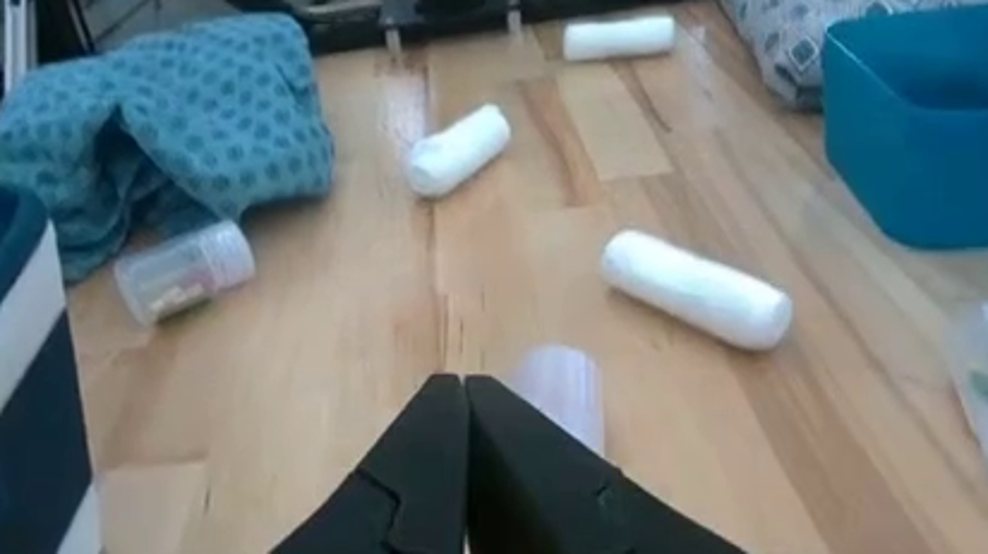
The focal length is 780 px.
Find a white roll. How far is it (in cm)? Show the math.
Location: (619, 39)
Edge pixels: (563, 44), (675, 32)
Size in the image = √((675 - 563)² + (44 - 32)²) = 113 px
Real size ≈ 8.0 cm
Depth = focal length · real size / size in the image = 780 · 8.0 / 113 = 55.2 cm
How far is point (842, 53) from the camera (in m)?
0.364
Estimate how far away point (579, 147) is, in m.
0.469
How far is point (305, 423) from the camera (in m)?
0.308
